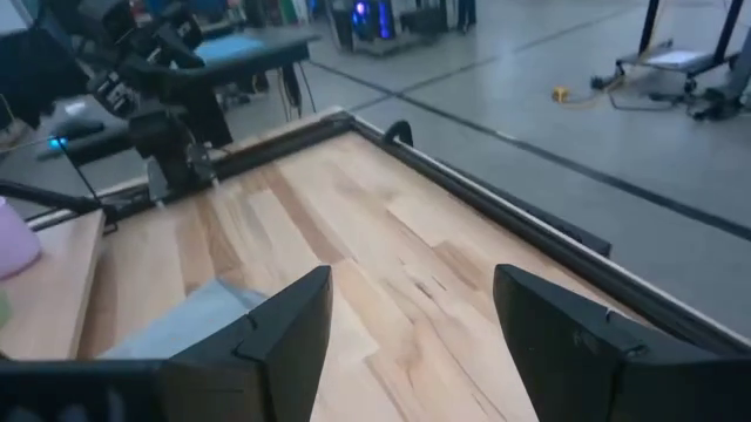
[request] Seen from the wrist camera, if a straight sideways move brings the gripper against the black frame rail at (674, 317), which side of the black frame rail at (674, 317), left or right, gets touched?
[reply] left
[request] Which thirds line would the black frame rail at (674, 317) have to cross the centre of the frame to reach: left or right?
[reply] left
